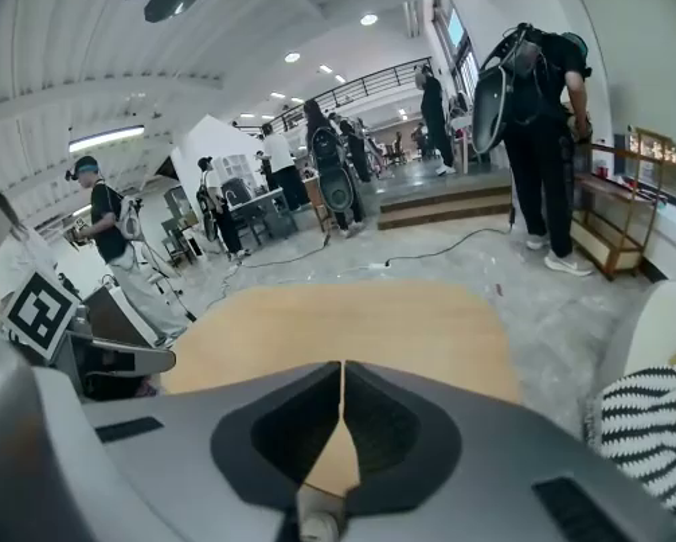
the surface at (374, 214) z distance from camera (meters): 2.70
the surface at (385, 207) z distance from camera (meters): 2.33
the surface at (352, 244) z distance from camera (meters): 2.11
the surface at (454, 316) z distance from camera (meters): 0.38
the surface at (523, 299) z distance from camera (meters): 0.81
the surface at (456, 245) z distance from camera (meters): 1.43
